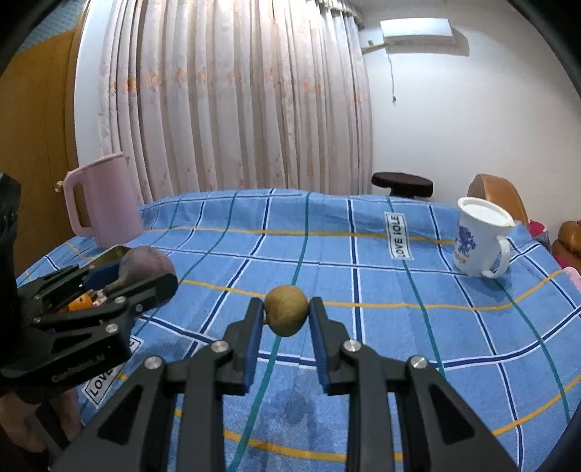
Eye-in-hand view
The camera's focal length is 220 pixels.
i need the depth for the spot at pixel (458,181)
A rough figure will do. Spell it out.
One hundred seventy-two centimetres

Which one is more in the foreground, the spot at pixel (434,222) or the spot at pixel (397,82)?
The spot at pixel (434,222)

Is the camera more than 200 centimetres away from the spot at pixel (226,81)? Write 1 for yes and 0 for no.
0

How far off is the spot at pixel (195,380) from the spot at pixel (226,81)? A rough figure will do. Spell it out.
One hundred forty-five centimetres

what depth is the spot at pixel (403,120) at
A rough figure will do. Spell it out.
One hundred eighty-six centimetres

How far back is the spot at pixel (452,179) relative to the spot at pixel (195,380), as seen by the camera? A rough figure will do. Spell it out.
One hundred seventy-one centimetres

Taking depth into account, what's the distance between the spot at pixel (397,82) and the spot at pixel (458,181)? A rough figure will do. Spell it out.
One hundred twenty-six centimetres

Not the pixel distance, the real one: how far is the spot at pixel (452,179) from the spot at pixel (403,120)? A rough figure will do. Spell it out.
Eighty-two centimetres

